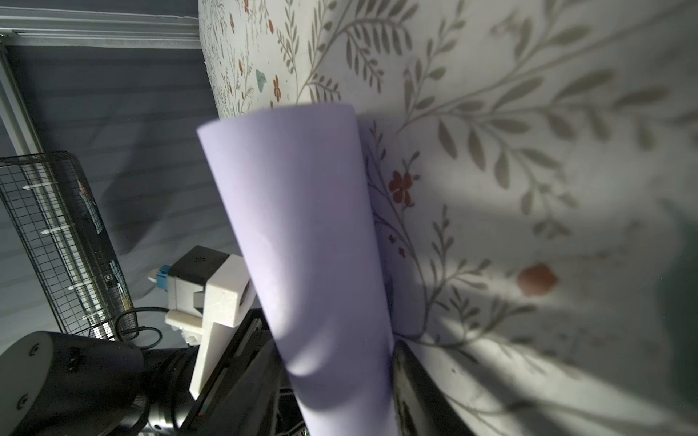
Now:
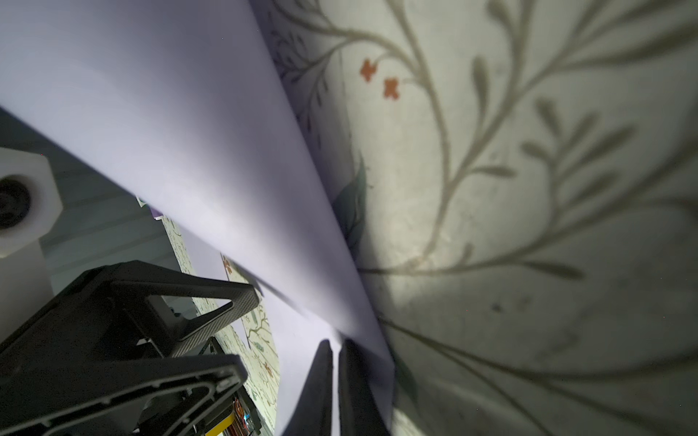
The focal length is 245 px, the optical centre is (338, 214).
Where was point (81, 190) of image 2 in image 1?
[203, 222]
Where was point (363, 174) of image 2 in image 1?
[390, 280]
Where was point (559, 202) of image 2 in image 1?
[468, 326]
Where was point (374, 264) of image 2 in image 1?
[398, 330]
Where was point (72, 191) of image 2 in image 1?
[197, 222]
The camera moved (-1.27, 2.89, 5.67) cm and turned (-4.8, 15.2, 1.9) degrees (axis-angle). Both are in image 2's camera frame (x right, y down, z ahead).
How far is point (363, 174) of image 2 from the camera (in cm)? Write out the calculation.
Match in image 1: (390, 280)
Lens distortion: small
Corrected for the turn = (390, 280) rotated by (4.8, -15.2, -1.9) degrees = (326, 257)
Disparity in y = 257 − 174 = 83 px
Pixels from centre = 257 − 214 = 43 px
Depth = (focal length × move down − pixels from centre × move ahead) ÷ disparity = (245 × 2.89 − 43 × 5.67) ÷ 83 = (708.05 − 243.81) ÷ 83 = 464.24 ÷ 83 = 5.6 cm
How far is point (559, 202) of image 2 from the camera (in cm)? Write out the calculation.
Match in image 1: (468, 326)
Lens distortion: small
Corrected for the turn = (468, 326) rotated by (4.8, -15.2, -1.9) degrees = (394, 290)
Disparity in x = 394 − 559 = -165 px
Pixels from centre = 394 − 338 = 56 px
Depth = (focal length × move right − pixels from centre × move ahead) ÷ disparity = (245 × (-1.27) − 56 × 5.67) ÷ (-165) = (-311.15 − 317.52) ÷ (-165) = -628.67 ÷ (-165) = 3.8 cm
